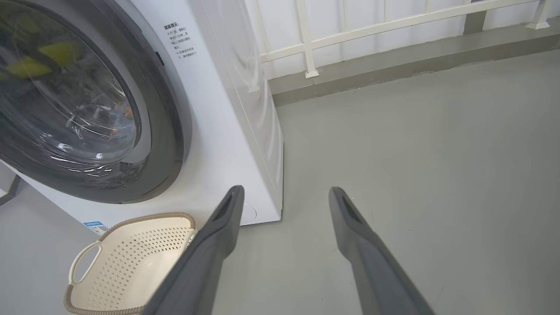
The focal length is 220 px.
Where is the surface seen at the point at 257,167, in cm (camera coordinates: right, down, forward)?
(-4.7, 2.7, 46.2)

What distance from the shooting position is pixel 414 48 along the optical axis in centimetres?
106.5

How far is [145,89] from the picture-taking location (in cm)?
31.5

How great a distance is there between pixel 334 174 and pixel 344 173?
0.093 feet

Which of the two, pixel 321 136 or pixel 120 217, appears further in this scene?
pixel 321 136

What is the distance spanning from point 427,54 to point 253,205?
41.57 inches

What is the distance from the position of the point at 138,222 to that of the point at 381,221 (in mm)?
609

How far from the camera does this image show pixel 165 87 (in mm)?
318

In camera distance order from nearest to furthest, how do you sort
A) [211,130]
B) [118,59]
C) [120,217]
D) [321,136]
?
[118,59] → [211,130] → [120,217] → [321,136]

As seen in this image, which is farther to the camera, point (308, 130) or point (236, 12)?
point (308, 130)

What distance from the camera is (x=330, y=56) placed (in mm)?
1123

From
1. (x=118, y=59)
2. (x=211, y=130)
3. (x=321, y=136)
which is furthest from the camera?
(x=321, y=136)

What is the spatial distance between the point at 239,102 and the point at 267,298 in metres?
0.425

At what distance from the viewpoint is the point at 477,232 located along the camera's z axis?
45.2 centimetres

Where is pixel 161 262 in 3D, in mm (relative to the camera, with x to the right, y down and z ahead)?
(-329, 300, 589)

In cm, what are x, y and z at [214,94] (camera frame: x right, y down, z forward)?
(-10.9, -10.1, 36.0)

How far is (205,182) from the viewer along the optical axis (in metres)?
0.487

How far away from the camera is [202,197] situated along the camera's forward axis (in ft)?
1.700

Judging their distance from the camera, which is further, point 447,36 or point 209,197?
point 447,36

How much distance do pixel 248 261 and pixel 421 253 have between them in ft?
1.310

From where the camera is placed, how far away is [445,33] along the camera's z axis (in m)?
1.053

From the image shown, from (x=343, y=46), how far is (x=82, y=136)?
1117 mm

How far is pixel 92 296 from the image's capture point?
46.5 cm
